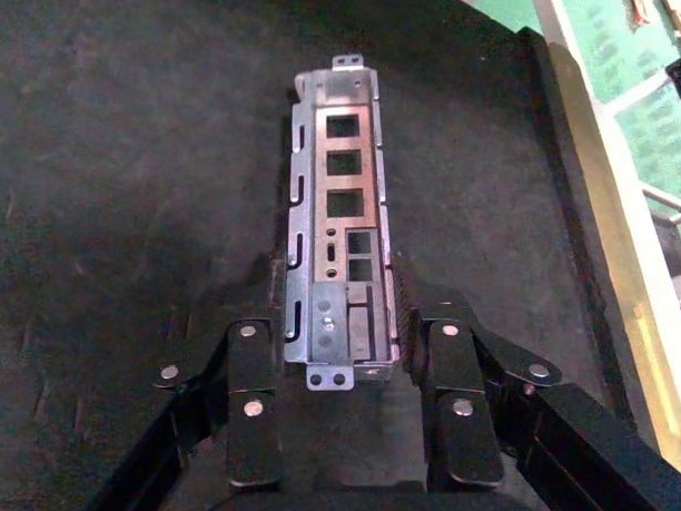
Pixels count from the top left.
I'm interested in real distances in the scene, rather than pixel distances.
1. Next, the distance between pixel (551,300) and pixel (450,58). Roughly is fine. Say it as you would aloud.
One hundred fifty-five millimetres
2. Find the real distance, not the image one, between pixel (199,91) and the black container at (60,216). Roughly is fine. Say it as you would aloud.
Seventy-four millimetres
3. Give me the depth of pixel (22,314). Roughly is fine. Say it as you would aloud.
One hundred twenty-five millimetres
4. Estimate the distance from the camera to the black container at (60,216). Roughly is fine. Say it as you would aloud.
One hundred thirty-nine millimetres
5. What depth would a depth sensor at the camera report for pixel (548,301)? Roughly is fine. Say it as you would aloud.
Two hundred seventy-eight millimetres
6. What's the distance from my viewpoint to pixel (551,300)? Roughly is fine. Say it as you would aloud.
Two hundred eighty-one millimetres
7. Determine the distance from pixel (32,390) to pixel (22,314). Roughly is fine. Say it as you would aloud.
Twenty-one millimetres
